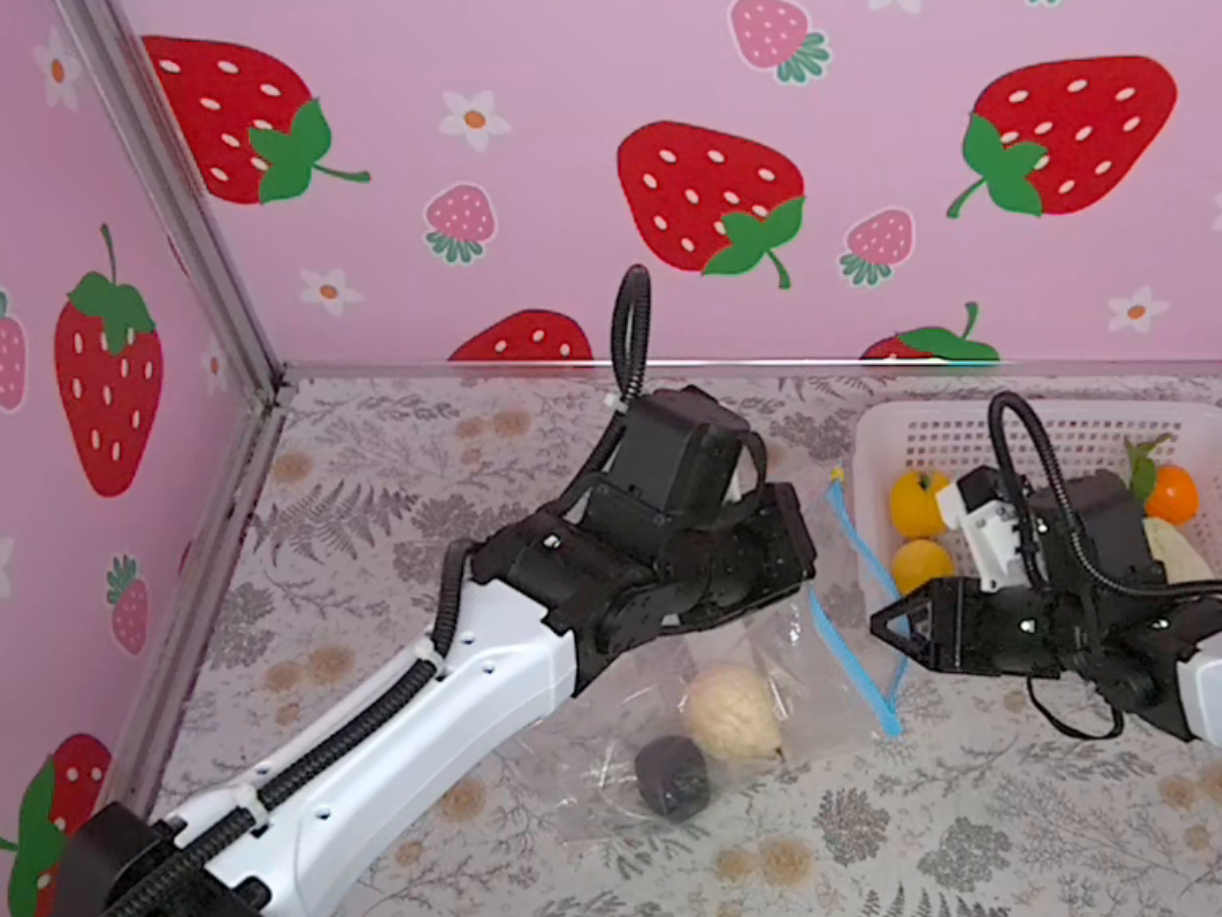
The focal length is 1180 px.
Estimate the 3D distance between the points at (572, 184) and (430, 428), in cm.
28.8
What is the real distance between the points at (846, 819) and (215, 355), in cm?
78.9
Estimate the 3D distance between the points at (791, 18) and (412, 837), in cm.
73.4
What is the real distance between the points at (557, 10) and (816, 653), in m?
0.587
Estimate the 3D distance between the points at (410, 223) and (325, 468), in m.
0.255
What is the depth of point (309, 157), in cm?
108.8
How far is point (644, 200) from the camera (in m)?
1.117
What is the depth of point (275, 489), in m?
1.147
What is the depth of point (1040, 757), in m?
0.961
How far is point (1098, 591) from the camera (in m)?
0.715
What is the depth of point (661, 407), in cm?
61.1
